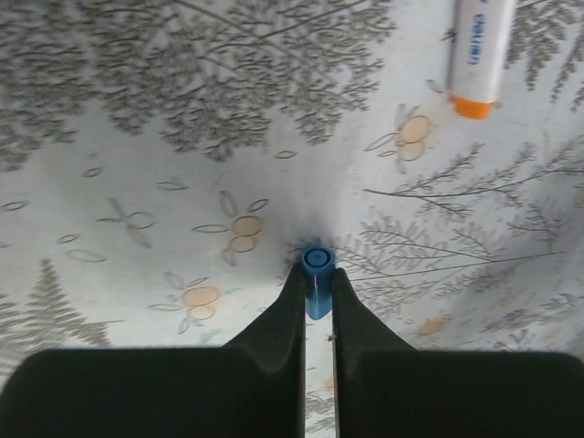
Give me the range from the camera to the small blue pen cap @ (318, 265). 14.0 centimetres
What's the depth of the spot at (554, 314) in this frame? 24.7 centimetres
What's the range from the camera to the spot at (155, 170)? 10.8 centimetres
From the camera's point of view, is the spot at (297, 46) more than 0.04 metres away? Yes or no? yes
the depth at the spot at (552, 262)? 19.8 centimetres
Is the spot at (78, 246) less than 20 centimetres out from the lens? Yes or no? yes
